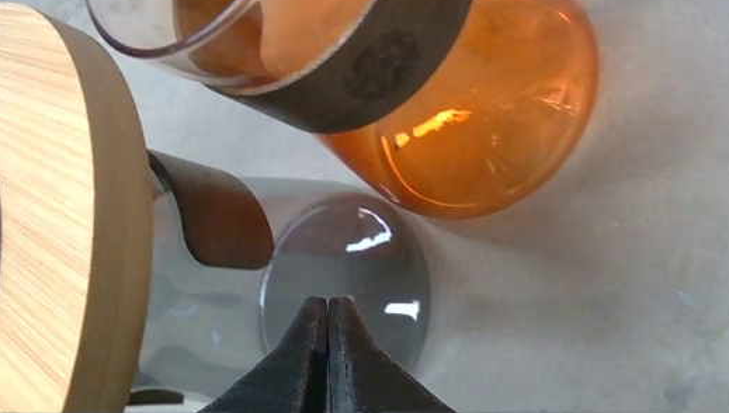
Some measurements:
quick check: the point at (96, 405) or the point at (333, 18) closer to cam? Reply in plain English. The point at (96, 405) is nearer.
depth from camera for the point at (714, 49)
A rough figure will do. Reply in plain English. 7 in, roughly.
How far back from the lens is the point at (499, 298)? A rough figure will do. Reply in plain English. 8 in or so.
